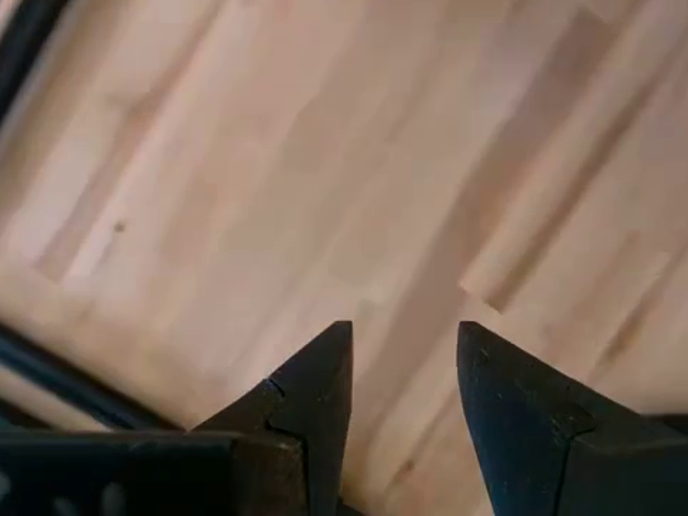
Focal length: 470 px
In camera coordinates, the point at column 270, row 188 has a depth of 37 centimeters.
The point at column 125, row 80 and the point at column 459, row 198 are 27 centimeters apart.
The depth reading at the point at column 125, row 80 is 36 centimeters.
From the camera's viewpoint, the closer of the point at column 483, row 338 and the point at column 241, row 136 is the point at column 483, row 338.
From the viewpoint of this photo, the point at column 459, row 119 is 36 centimeters away.
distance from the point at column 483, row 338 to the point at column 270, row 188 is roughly 30 centimeters
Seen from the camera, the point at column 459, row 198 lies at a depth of 36 centimeters.
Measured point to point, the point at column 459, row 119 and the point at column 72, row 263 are 32 centimeters apart.
